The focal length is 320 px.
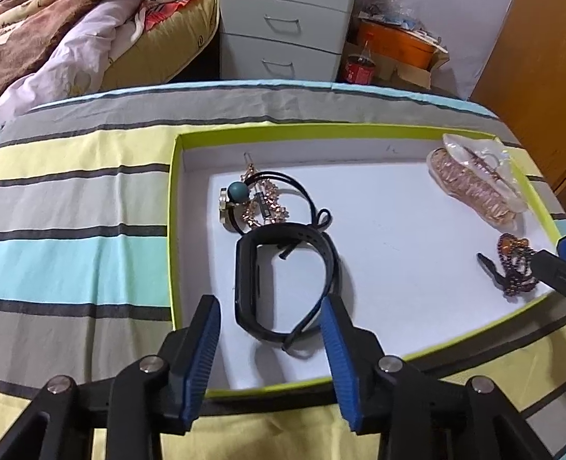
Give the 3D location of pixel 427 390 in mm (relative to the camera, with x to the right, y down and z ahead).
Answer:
(37, 41, 68)

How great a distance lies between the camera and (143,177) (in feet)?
0.658

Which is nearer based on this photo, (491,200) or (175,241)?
(175,241)

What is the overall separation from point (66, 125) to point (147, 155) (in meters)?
0.101

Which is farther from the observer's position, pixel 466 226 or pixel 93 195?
pixel 466 226

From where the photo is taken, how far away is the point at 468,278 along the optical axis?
189mm

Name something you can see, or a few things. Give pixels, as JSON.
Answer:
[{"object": "black band", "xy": [287, 279]}]

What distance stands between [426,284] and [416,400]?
0.130 m

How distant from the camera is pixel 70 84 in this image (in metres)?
0.392

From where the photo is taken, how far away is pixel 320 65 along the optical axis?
869mm

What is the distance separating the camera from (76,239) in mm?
168

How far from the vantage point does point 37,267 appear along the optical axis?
0.502 ft

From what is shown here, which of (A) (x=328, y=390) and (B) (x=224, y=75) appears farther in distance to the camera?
(B) (x=224, y=75)

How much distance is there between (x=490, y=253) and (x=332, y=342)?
6.90 inches

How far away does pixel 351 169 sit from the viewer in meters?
0.227

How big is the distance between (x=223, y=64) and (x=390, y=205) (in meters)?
0.926

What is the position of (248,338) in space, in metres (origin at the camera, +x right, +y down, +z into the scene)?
(-0.017, 0.054, 0.152)

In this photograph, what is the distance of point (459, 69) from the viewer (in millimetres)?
1114
